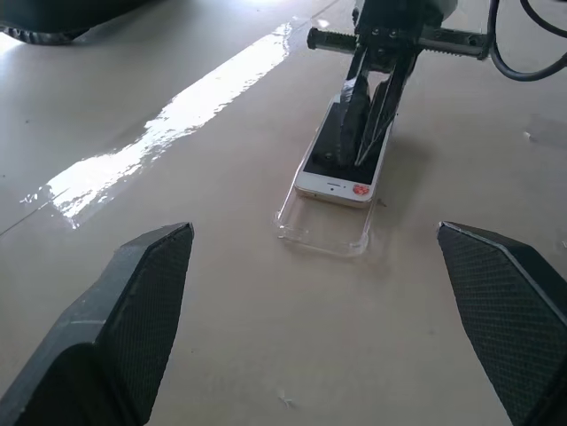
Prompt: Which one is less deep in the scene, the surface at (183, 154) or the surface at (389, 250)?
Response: surface at (389, 250)

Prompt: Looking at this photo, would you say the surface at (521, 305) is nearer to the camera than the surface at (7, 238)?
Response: yes

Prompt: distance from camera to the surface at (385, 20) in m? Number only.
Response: 0.215

